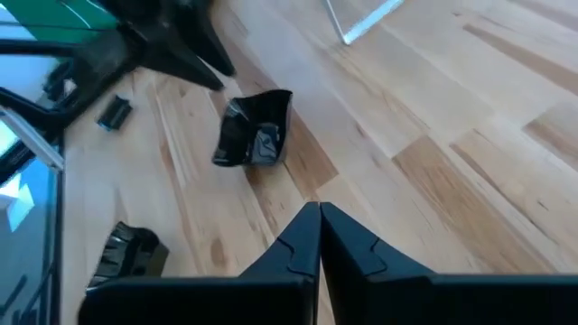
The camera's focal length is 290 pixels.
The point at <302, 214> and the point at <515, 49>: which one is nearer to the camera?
The point at <302, 214>
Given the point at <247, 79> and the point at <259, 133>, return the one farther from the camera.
The point at <247, 79>
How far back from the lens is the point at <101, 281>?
12.8 in
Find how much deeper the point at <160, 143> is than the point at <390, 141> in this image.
6.3 in
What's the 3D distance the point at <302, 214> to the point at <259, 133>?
8.6 in
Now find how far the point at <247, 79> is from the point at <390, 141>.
8.6 in
